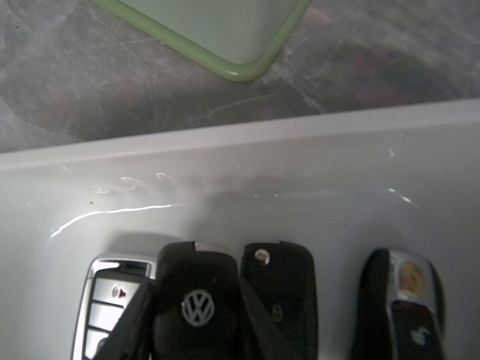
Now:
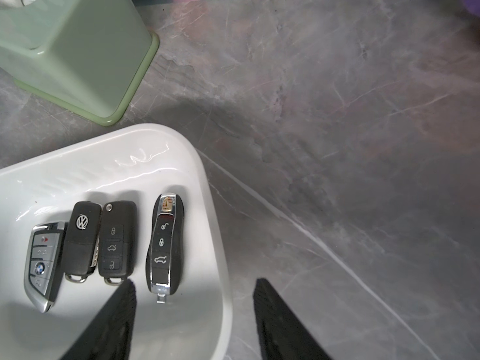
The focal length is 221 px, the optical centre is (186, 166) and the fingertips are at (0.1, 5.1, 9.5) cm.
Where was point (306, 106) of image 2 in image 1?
out of view
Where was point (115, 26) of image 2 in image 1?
out of view
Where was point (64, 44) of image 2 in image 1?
out of view
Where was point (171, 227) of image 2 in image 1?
[437, 340]
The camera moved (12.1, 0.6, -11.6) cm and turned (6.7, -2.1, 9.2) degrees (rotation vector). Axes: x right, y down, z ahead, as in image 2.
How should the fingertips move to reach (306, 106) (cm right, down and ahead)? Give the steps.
In image 1: out of view, so can't triangulate
Depth: about 21.1 cm
Right of the camera: about 11.5 cm
Down from the camera: about -5.3 cm
From the fingertips = (right, down, depth) - fingertips = (11.5, -5.3, 21.1) - (0.1, 5.1, 9.5) = (11.4, -10.4, 11.6) cm
Would the fingertips close on that exact spot? no
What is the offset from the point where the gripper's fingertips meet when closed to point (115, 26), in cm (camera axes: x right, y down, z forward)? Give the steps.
In image 1: out of view, so can't triangulate
Depth: about 21.3 cm
Right of the camera: about -6.9 cm
Down from the camera: about -12.6 cm
From the fingertips = (right, down, depth) - fingertips = (-6.9, -12.6, 21.3) - (0.1, 5.1, 9.5) = (-7.0, -17.7, 11.8) cm
Would the fingertips close on that exact spot? no
